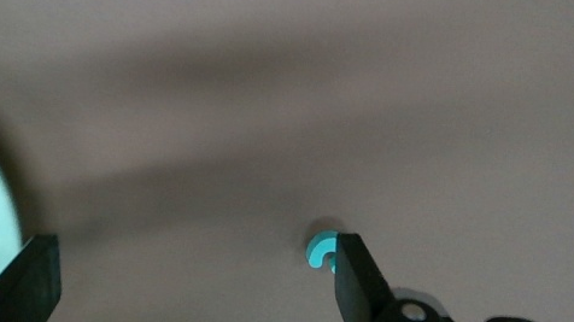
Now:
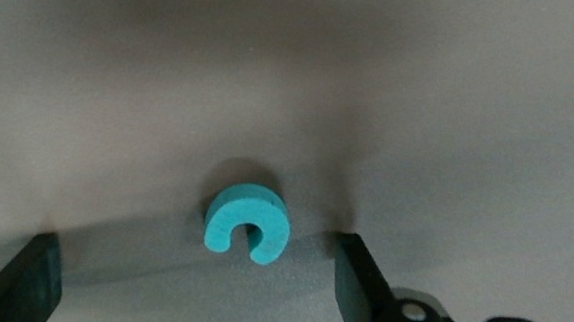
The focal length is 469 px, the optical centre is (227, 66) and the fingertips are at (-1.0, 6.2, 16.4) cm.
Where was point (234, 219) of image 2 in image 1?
[325, 249]
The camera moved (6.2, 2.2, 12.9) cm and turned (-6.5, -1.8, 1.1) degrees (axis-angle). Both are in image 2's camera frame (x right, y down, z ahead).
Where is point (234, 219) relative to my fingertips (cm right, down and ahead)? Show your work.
Match in image 1: (325, 249)
Lens distortion: small
Corrected for the turn = (325, 249) rotated by (6.5, 1.8, -1.1) degrees = (340, 189)
Disparity in x = 340 - 234 = 106 px
Pixels from centre = 340 - 227 = 113 px
Depth = (focal length * move right - pixels from centre * move ahead) / disparity = (469 * 6.2 - 113 * 12.9) / 106 = (2907.8 - 1457.7) / 106 = 1450.1 / 106 = 13.7 cm
Right of the camera = (x - centre x) * depth / focal length = (234 - 227) * 13.7 / 469 = 0.2 cm
Down from the camera = (y - centre y) * depth / focal length = (219 - 66) * 13.7 / 469 = 4.5 cm
From the fingertips = (right, down, depth) - fingertips = (0.2, 4.5, 13.7) - (-1.0, 6.2, 16.4) = (1.2, -1.7, -2.7) cm
Would the fingertips close on that exact spot? no
